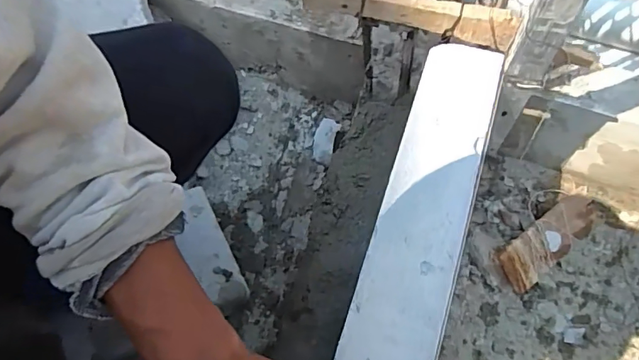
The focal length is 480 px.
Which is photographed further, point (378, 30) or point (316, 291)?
point (378, 30)

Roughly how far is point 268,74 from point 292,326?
49.3 cm

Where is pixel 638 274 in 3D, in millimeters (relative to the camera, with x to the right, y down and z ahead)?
(518, 152, 741)

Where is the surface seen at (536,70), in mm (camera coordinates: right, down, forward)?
(207, -104, 446)

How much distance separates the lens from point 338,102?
2.742 ft

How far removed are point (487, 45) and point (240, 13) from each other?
0.424m

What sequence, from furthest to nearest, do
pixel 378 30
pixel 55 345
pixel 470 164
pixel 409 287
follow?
pixel 378 30, pixel 55 345, pixel 470 164, pixel 409 287

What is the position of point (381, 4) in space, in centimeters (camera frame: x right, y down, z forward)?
(6.2, -17.4, 47.6)

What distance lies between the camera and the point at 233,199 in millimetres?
870

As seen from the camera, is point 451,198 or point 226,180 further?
point 226,180

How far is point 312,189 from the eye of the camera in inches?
30.38

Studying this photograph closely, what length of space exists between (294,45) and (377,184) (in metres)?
0.321

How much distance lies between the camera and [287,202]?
0.795m

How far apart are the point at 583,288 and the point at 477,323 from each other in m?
0.196

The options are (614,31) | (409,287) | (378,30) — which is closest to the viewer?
(409,287)

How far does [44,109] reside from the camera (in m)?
0.282

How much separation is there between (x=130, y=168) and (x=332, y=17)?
50.8 centimetres

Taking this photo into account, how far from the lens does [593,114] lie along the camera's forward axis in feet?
2.150

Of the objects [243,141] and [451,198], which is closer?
[451,198]

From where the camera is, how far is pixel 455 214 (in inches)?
16.01

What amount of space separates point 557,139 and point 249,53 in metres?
0.522

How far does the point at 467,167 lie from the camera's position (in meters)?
0.425

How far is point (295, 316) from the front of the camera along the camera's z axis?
51.4 cm
